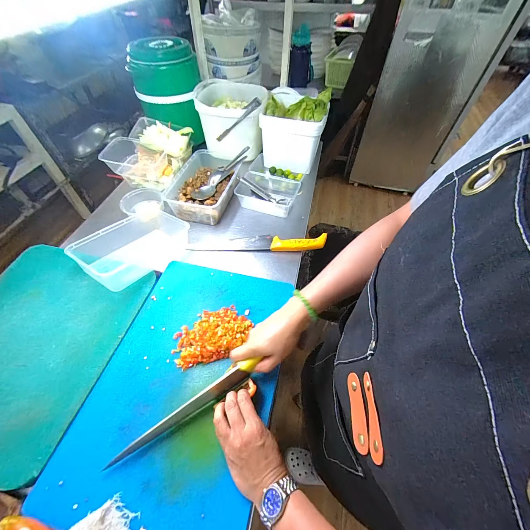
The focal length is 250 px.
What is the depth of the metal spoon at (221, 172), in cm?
73.7
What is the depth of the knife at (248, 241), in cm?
63.8
